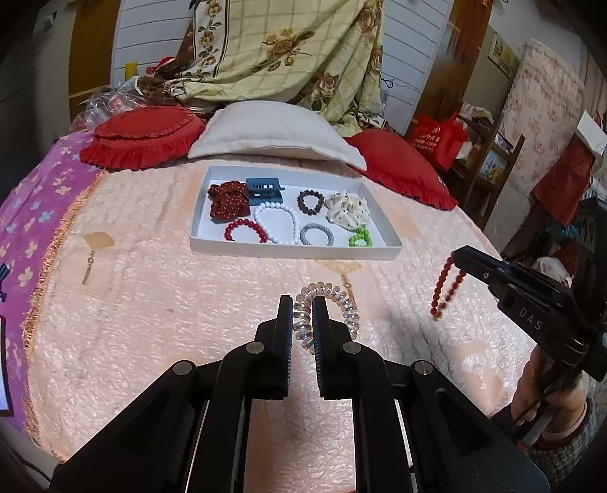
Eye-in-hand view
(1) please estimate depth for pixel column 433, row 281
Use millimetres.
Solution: about 379 mm
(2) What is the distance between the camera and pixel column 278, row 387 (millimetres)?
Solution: about 64 mm
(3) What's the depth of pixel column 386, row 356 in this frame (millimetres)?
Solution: about 258 mm
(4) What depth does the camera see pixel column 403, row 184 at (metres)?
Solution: about 0.603 m
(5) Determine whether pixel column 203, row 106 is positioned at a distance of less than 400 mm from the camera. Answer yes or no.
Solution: no
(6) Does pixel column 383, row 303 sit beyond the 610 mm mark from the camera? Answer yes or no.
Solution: no
